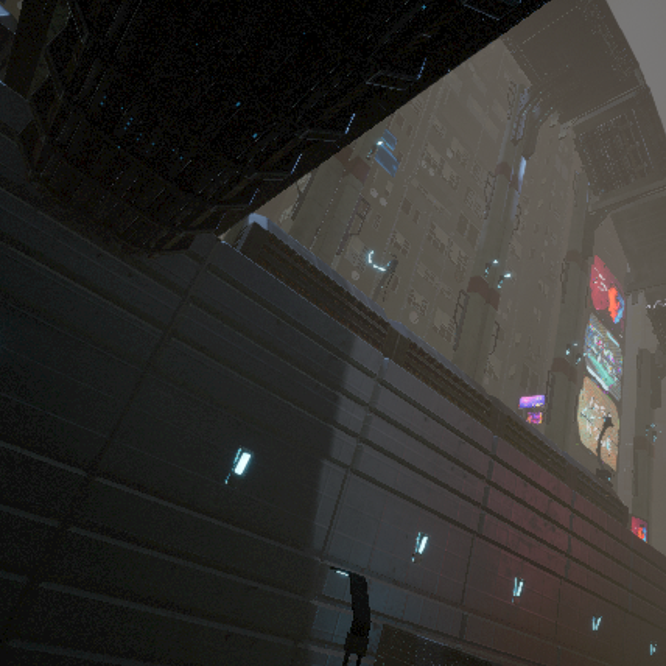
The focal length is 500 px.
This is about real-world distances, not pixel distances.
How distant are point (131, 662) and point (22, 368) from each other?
593 centimetres

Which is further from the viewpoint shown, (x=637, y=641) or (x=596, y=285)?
(x=596, y=285)

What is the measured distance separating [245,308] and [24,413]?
198 inches

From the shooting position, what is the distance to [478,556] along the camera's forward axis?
16491mm

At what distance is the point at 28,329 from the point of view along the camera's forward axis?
9.81 metres

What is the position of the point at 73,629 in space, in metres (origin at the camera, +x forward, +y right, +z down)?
(9.17, -4.60, 5.30)

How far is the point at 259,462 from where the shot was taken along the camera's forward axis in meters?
12.2

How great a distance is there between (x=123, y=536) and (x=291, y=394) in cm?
482

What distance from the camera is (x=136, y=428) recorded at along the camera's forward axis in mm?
10641

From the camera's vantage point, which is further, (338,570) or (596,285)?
(596,285)

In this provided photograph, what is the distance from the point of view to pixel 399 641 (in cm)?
1270

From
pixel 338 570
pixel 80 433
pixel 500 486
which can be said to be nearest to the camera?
pixel 338 570

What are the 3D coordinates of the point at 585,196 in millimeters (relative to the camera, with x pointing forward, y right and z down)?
(37741, 19803, -10648)

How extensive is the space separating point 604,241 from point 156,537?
5776 centimetres

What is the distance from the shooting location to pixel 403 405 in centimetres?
1528

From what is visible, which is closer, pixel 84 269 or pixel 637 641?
pixel 84 269

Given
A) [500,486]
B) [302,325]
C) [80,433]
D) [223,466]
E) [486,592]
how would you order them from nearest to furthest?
[80,433]
[223,466]
[302,325]
[486,592]
[500,486]

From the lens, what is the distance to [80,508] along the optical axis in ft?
31.6

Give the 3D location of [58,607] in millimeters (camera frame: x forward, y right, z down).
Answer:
(9092, -4825, 4859)

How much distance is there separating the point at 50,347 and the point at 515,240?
4101 cm

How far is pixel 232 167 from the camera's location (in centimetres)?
739

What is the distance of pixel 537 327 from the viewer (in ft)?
132

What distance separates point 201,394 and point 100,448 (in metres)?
2.29
